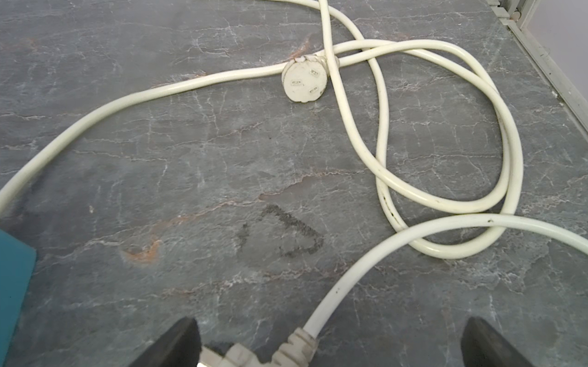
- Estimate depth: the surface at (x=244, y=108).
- 24.6 centimetres.
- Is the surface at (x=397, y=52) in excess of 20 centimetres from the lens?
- Yes.
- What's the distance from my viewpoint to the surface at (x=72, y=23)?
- 32.4 centimetres.
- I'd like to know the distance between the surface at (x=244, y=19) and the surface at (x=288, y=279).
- 26.2 centimetres.
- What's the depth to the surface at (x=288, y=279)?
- 17.2 centimetres.
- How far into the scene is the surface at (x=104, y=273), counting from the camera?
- 17.9 centimetres.
